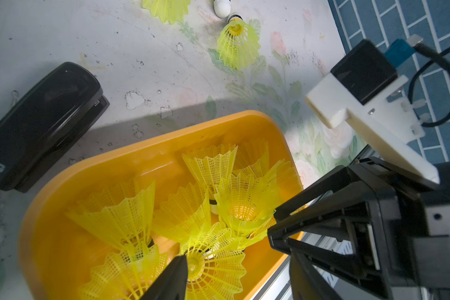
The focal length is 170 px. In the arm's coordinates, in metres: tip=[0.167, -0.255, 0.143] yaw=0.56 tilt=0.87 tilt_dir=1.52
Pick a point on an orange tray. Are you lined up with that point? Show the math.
Orange tray: at (59, 250)
Where the gripper would land if it went straight down: (186, 231)
Offset right in the picture: about -0.089 m
Offset up in the picture: about -0.005 m
Picture right, in the arm's axes = (cos(yaw), sin(yaw)) = (cos(0.56), sin(0.56)) = (0.847, 0.531)
Picture up, in the arm's axes = (-sin(yaw), cos(yaw)) = (-0.531, 0.847)
Move = offset right * picture right + offset up * picture up = -0.089 * (0.847, 0.531) + (-0.005) * (-0.531, 0.847) = (-0.073, -0.051) m
Goal = tip + move = (0.167, -0.255) + (-0.073, -0.051) = (0.094, -0.306) m
Length of the move = sqrt((-0.073)^2 + (-0.051)^2) = 0.089 m
Lined up (within 0.02 m)? 0.089 >= 0.02, so no
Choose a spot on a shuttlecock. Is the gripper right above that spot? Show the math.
Shuttlecock: at (239, 46)
Where the gripper would land if it went straight down: (186, 231)
Offset right in the picture: about 0.086 m
Offset up in the picture: about 0.265 m
Picture right, in the arm's axes = (cos(yaw), sin(yaw)) = (cos(0.56), sin(0.56)) = (0.847, 0.531)
Picture up, in the arm's axes = (-sin(yaw), cos(yaw)) = (-0.531, 0.847)
Move = offset right * picture right + offset up * picture up = 0.086 * (0.847, 0.531) + 0.265 * (-0.531, 0.847) = (-0.068, 0.270) m
Goal = tip + move = (0.167, -0.255) + (-0.068, 0.270) = (0.099, 0.015) m
Length of the move = sqrt((-0.068)^2 + 0.270^2) = 0.278 m
Lined up (within 0.02 m)? 0.278 >= 0.02, so no
